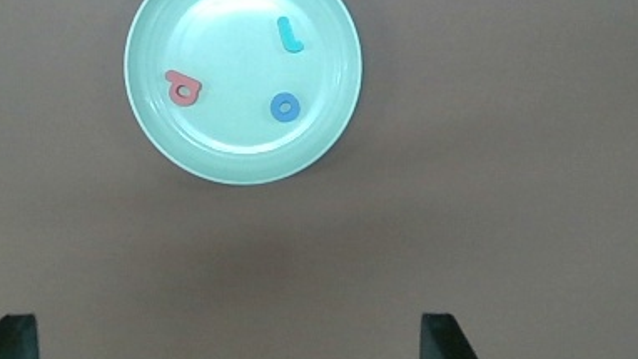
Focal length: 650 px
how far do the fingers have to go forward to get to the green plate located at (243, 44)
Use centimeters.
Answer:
40 centimeters
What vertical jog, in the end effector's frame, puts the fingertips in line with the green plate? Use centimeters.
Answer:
up by 6 centimeters
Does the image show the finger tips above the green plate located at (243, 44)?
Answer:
no
